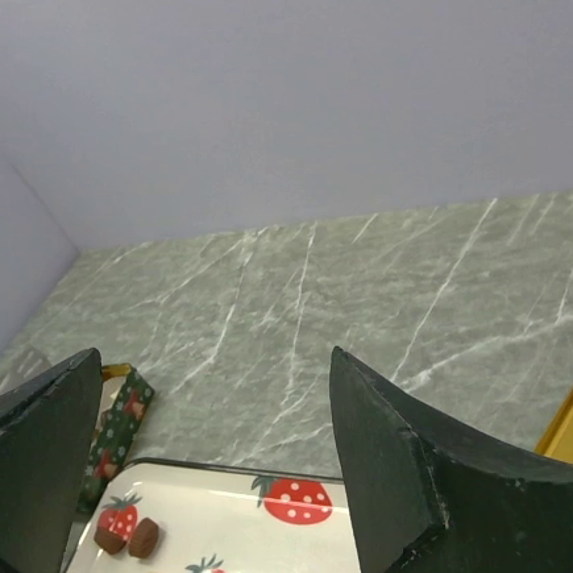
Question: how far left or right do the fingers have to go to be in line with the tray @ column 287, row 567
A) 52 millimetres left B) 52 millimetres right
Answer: B)

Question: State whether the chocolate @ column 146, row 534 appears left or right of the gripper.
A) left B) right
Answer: A)

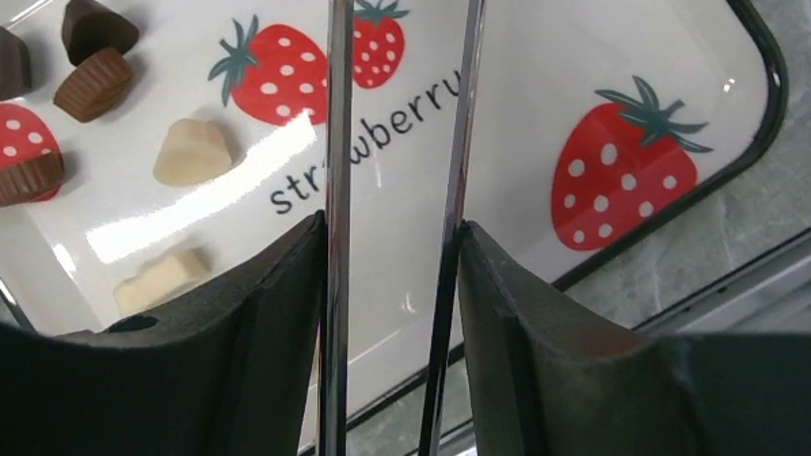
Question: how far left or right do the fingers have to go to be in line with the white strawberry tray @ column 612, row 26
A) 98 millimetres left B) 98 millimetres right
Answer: B)

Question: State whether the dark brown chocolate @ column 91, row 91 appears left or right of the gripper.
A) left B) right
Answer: A)

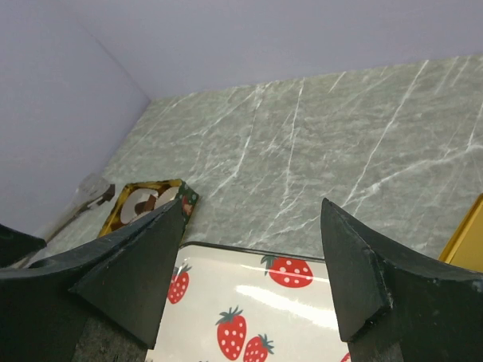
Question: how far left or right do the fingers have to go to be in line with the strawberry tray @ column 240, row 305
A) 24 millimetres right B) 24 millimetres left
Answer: B)

